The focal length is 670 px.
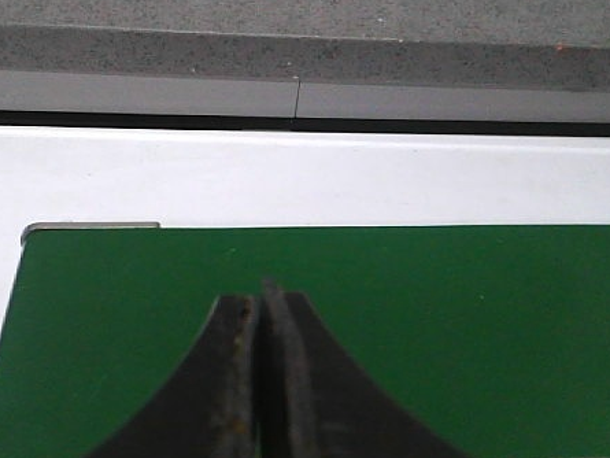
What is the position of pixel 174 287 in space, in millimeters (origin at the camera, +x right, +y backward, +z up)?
(-72, -369, -32)

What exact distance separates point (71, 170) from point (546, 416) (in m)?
0.378

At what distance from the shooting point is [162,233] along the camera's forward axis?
394 mm

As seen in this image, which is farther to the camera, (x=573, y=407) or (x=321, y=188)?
(x=321, y=188)

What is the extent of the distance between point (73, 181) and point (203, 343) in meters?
0.454

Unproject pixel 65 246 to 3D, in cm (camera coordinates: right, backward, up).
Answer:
(-13.7, -37.9, -1.0)

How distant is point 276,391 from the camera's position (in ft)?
0.346

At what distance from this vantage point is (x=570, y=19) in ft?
1.908

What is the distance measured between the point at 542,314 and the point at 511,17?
0.300 meters

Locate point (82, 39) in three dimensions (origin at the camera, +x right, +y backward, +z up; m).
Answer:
(-0.172, -0.505, 0.147)

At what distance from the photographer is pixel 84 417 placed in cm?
31.1

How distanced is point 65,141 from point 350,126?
0.815 feet

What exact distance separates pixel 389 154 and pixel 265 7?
0.163 metres

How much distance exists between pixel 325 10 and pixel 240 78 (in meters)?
0.092

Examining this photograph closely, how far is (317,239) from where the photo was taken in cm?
40.7

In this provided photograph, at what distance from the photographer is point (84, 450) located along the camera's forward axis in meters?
0.320

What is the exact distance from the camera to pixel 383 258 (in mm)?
401

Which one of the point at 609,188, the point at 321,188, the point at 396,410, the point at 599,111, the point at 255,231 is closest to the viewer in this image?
the point at 396,410

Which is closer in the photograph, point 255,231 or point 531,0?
point 255,231

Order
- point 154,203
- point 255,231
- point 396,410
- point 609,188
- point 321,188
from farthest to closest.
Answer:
point 609,188, point 321,188, point 154,203, point 255,231, point 396,410

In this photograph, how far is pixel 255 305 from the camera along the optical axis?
11.7 centimetres

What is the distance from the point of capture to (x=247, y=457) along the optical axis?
0.079 m

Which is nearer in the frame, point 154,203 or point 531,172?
point 154,203
